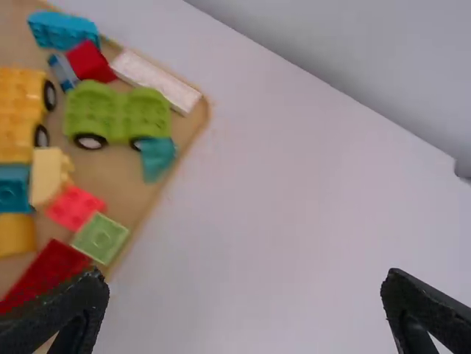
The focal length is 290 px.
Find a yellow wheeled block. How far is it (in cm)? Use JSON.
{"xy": [18, 113], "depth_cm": 24.4}
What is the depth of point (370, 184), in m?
0.357
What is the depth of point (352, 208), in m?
0.335
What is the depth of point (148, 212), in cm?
27.1
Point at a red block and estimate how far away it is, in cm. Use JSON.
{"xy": [51, 275], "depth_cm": 21.2}
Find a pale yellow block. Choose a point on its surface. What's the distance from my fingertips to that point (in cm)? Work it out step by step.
Where the fingertips would meet: pixel (243, 284), depth ≈ 9.5 cm
Pale yellow block: pixel (48, 176), depth ≈ 22.7 cm
Forward = object depth - fingertip depth = 22.7 - 9.5 = 13.2 cm
Right of the fingertips ≈ -15.5 cm
Down from the fingertips ≈ -3.7 cm
Straight-line distance = sqrt(forward^2 + right^2 + down^2) = sqrt(13.2^2 + (-15.5)^2 + (-3.7)^2) = 20.7 cm
